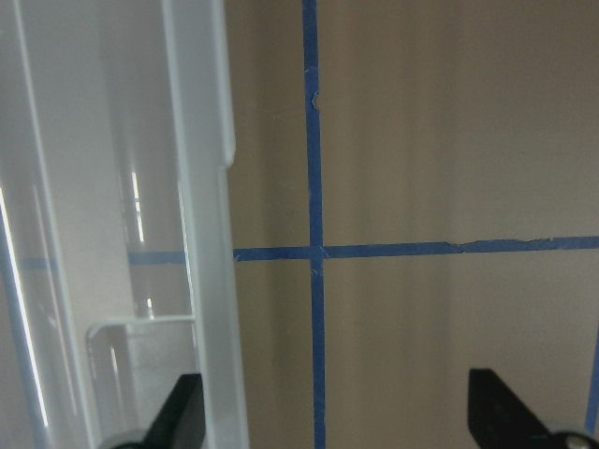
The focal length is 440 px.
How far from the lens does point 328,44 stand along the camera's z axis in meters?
0.308

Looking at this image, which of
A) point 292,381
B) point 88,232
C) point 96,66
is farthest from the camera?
point 292,381

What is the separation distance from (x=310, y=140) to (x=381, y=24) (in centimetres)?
9.4

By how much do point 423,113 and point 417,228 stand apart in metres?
0.087

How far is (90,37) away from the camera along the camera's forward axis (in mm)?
301

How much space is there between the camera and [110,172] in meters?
0.322

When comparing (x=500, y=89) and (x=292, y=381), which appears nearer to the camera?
(x=500, y=89)

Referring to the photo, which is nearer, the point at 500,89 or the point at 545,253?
the point at 500,89

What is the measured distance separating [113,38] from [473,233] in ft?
0.987

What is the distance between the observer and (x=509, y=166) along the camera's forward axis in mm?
331

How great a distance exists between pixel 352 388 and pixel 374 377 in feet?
0.070

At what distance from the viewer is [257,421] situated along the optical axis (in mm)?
373

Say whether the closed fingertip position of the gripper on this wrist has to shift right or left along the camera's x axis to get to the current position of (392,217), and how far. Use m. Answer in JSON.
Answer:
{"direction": "right", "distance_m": 0.059}

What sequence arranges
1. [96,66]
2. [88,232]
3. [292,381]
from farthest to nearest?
[292,381] → [88,232] → [96,66]

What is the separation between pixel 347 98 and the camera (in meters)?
0.316

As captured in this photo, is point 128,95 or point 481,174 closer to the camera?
point 128,95

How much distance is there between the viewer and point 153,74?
12.12 inches

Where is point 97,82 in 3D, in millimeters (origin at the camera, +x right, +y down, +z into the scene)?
(-144, -100, 308)

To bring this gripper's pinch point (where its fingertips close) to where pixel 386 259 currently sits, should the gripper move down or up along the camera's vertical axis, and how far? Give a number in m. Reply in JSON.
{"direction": "up", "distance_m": 0.030}

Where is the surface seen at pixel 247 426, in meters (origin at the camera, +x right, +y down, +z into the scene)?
(-0.046, 0.173, 0.373)

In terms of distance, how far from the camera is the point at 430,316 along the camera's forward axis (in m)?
0.357

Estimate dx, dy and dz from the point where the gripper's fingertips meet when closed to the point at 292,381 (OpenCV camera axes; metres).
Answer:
(-0.019, 0.074, 0.206)

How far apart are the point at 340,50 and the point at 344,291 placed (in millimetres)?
182

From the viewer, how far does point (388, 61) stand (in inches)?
12.27

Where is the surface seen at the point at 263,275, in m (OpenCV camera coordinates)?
(-0.030, 0.040, 0.344)

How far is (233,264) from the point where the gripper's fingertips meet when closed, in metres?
0.194

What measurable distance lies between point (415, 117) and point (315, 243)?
0.394ft
